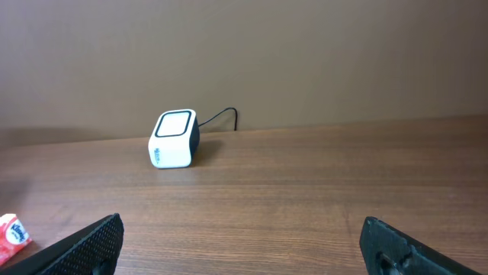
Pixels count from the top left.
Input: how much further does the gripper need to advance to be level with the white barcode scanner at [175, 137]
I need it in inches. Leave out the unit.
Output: 15.1
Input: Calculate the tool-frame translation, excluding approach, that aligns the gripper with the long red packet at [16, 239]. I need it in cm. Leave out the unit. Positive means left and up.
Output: 32.3, -20.8
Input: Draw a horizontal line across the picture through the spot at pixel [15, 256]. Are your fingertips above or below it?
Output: Above.
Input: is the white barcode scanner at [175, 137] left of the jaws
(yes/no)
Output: Yes.
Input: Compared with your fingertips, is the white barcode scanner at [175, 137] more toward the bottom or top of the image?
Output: Top.
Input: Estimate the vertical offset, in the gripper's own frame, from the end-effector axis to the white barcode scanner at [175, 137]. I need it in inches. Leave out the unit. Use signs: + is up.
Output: -5.5
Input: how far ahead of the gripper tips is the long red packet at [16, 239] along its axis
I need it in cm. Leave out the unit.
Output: 18.4
